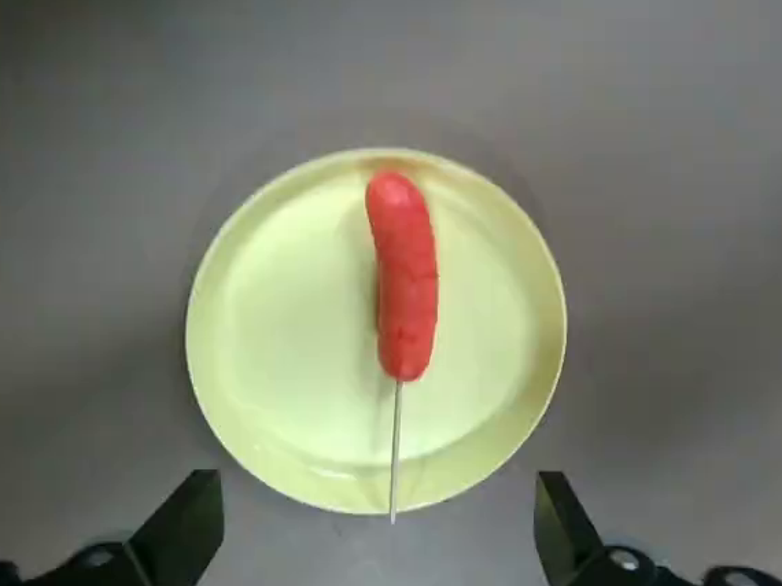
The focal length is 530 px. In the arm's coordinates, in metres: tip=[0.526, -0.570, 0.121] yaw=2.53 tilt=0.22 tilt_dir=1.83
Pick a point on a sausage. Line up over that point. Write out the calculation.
Sausage: pixel (402, 293)
Going straight down, the gripper lands at: (357, 349)
Offset right in the image ≈ 0.021 m
Offset up in the image ≈ 0.035 m
Image right, in the arm's axes = (cos(yaw), sin(yaw)) = (cos(2.53), sin(2.53)) = (-0.819, 0.574)
Image up, in the arm's axes = (-sin(yaw), cos(yaw)) = (-0.574, -0.819)
Move = offset right × image right + offset up × image up = 0.021 × (-0.819, 0.574) + 0.035 × (-0.574, -0.819) = (-0.037, -0.017) m
New position = tip + move = (0.526, -0.570) + (-0.037, -0.017) = (0.489, -0.587) m
Distance to move = √((-0.037)² + (-0.017)²) = 0.041 m
Lined up before the move (within 0.02 m)? 0.041 ≥ 0.02, so no
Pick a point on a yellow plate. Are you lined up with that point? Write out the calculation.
Yellow plate: pixel (283, 389)
Going straight down, the gripper lands at: (357, 349)
Offset right in the image ≈ -0.038 m
Offset up in the image ≈ -0.019 m
Image right, in the arm's axes = (cos(yaw), sin(yaw)) = (cos(2.53), sin(2.53)) = (-0.819, 0.574)
Image up, in the arm's axes = (-sin(yaw), cos(yaw)) = (-0.574, -0.819)
Move = offset right × image right + offset up × image up = -0.038 × (-0.819, 0.574) + (-0.019) × (-0.574, -0.819) = (0.042, -0.006) m
New position = tip + move = (0.526, -0.570) + (0.042, -0.006) = (0.568, -0.576) m
Distance to move = √(0.042² + (-0.006)²) = 0.042 m
Lined up (within 0.02 m)? 0.042 ≥ 0.02, so no
